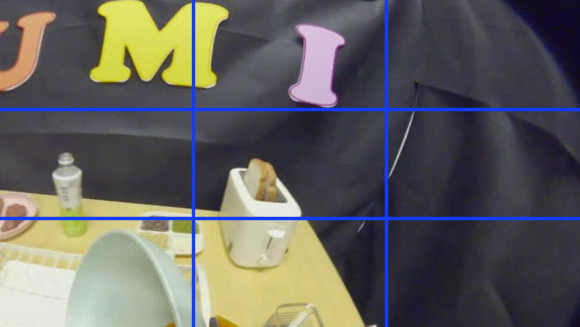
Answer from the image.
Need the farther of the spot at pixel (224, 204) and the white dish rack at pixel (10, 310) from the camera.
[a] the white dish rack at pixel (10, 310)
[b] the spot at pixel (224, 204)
b
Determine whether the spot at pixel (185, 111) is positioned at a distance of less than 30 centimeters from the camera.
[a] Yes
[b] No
b
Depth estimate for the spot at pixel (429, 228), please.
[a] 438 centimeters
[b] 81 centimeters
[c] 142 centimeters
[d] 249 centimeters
b
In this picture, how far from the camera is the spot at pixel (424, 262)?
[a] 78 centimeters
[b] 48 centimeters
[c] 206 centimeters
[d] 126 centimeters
a
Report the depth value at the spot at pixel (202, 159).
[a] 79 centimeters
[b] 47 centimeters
a
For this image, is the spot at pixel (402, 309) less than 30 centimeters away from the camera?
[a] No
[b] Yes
a
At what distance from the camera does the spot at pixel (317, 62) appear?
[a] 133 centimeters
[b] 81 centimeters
b
